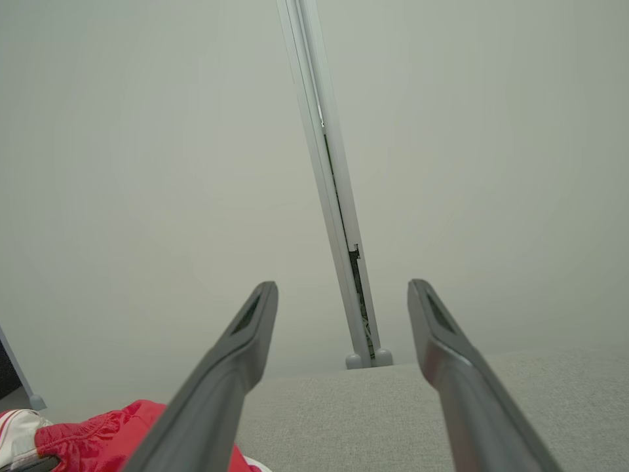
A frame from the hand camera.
[request] Looking at this photo, what's the depth of pixel column 73, row 136 (cm)?
[reply] 75.6 cm.
[request] does pixel column 538, row 301 sit further than 130 cm away from the lens
[reply] Nope.
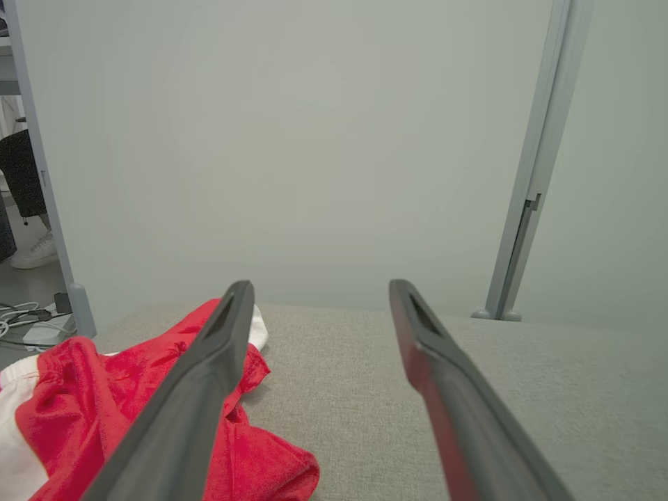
[request] Looking at this photo, what's the depth of the garment seen at column 66, row 410 (cm)?
[reply] 19.3 cm.
[request] does pixel column 142, row 77 sit further than 44 cm away from the lens
[reply] Yep.
